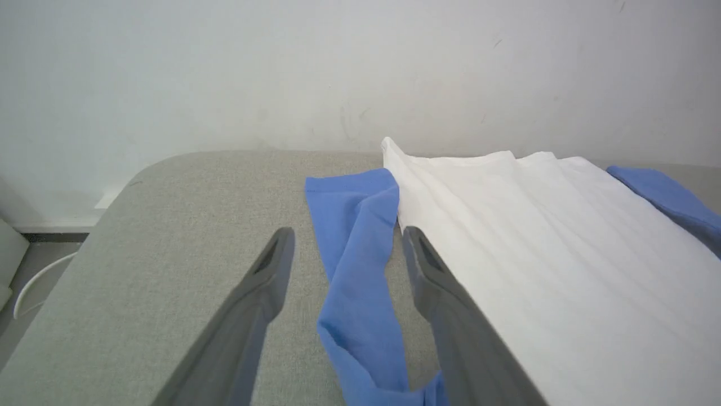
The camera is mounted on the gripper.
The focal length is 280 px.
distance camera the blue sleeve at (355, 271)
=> 225 mm
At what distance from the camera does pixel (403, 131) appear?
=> 532 mm
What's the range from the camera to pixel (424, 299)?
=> 81 mm
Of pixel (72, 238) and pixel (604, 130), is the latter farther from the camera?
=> nope
